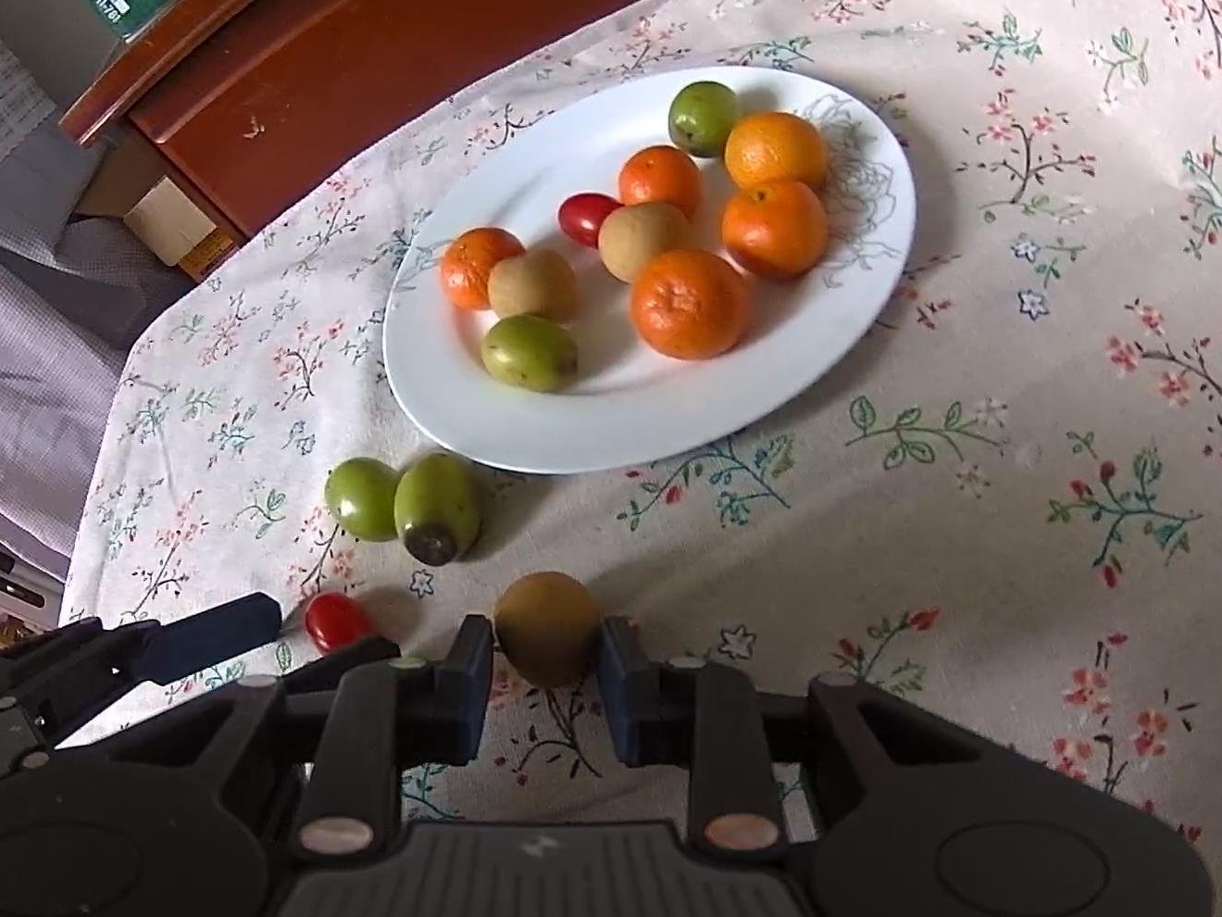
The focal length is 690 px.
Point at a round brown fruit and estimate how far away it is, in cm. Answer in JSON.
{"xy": [547, 624], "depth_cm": 14.1}
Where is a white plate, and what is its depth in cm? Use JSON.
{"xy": [436, 395], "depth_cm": 23.5}
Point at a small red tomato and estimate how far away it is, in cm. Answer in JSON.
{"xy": [333, 621], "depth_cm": 20.4}
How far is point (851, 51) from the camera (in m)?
0.239
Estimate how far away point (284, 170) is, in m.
0.390
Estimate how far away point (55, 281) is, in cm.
48.7
